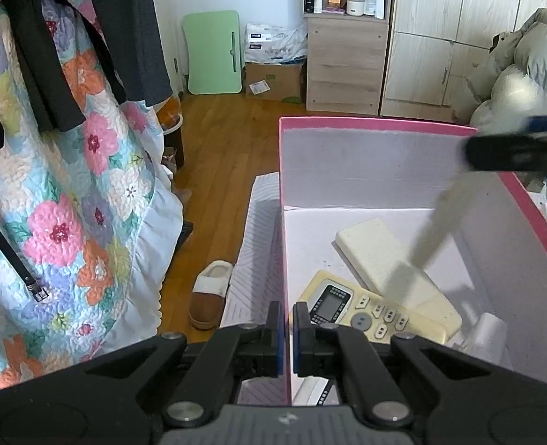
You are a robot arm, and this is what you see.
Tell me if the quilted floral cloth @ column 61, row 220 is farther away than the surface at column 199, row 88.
Nope
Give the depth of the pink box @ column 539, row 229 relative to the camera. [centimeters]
21.3 centimeters
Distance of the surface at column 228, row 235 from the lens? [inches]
53.7 inches
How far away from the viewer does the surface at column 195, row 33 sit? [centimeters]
205.1 centimeters
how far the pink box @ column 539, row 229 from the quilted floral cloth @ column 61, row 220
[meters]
0.754 meters
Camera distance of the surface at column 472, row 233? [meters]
0.323 meters
